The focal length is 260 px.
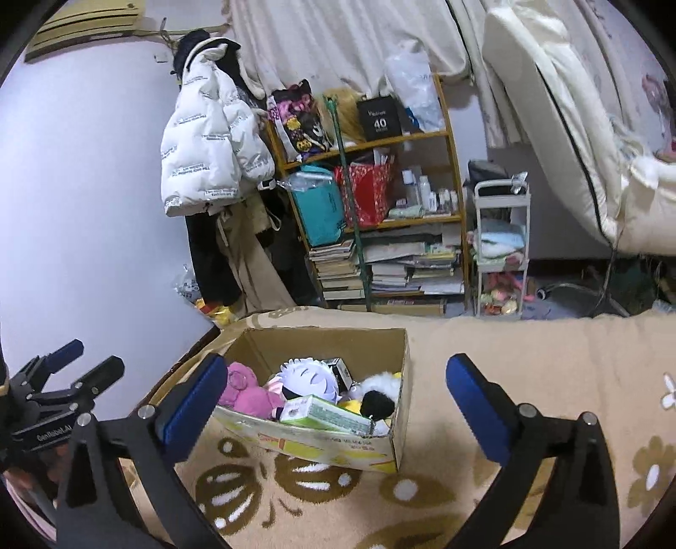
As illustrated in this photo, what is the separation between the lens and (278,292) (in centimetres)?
123.0

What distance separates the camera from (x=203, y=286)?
1.086 metres

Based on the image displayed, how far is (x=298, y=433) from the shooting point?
221 mm

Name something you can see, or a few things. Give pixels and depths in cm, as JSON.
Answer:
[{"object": "white round-faced plush", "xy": [311, 378], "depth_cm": 26.8}, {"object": "black-and-white plush", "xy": [378, 399], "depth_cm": 25.7}, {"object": "green-and-white packet", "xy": [325, 414], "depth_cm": 21.0}]

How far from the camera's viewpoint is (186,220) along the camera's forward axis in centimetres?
100.7

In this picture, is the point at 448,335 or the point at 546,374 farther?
the point at 448,335

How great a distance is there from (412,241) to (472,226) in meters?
0.267

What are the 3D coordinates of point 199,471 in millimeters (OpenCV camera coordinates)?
(-209, 290, 274)

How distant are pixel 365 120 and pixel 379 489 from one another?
3.436ft

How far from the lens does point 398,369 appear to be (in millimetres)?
337

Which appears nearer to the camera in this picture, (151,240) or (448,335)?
(448,335)

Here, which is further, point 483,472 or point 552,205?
point 552,205

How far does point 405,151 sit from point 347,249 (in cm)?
54.8

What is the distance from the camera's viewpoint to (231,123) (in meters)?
0.812

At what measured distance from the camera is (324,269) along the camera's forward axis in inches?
46.42

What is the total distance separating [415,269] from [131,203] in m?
1.377

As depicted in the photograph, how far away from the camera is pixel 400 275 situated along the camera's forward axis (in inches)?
44.11

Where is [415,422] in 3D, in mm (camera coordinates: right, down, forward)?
(103, 187, 297)
